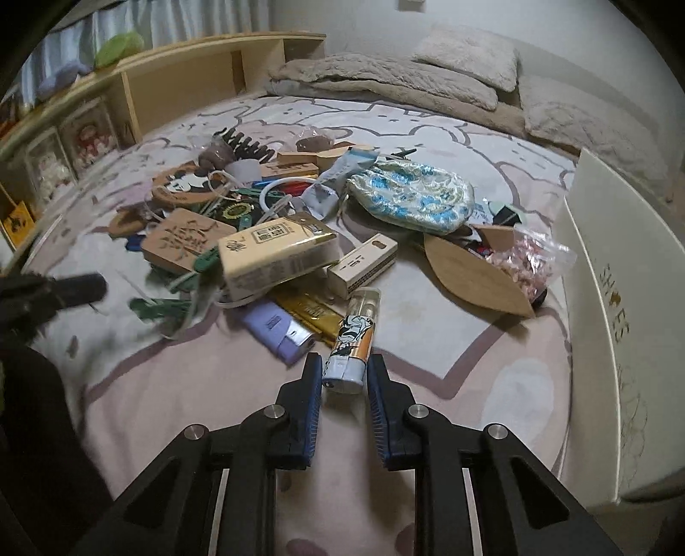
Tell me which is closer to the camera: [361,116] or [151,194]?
[151,194]

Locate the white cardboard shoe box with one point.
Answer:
(617, 300)

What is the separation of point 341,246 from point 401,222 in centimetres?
5.4

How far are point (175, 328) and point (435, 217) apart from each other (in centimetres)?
20.5

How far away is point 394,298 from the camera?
180 millimetres

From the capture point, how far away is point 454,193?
198mm

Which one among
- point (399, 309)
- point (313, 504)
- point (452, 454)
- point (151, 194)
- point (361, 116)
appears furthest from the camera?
point (361, 116)

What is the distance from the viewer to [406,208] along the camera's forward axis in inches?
7.53

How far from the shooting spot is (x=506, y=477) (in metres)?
0.046

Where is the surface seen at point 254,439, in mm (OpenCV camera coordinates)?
(-26, 42, 65)

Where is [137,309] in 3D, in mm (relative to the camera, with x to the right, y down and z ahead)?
(-143, 11, 142)

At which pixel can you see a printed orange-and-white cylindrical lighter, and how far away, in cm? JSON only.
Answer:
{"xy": [354, 337], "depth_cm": 13.5}

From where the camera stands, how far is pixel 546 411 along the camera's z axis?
0.371 ft

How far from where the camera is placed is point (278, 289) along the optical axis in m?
0.175

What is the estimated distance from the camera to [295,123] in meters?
0.523

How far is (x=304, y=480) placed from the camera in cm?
10.2

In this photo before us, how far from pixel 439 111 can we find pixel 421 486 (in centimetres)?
86.8

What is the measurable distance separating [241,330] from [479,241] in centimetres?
20.1

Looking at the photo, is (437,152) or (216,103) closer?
(437,152)
